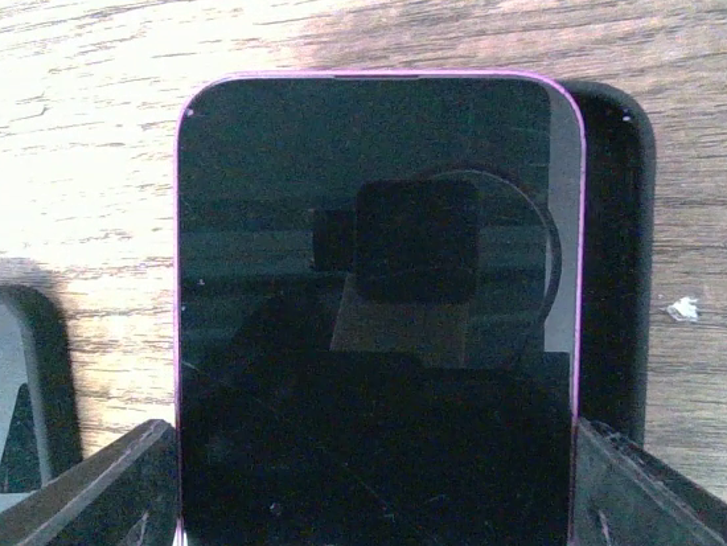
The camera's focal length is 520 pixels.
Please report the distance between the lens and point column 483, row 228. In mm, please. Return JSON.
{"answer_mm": 86}

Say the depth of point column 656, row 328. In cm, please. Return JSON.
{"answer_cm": 10.6}

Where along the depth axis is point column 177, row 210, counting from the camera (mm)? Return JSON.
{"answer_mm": 89}

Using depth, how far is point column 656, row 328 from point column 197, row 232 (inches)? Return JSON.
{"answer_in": 3.7}

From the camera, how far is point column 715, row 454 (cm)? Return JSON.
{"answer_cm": 10.5}

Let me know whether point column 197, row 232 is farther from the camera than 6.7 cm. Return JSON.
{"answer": true}

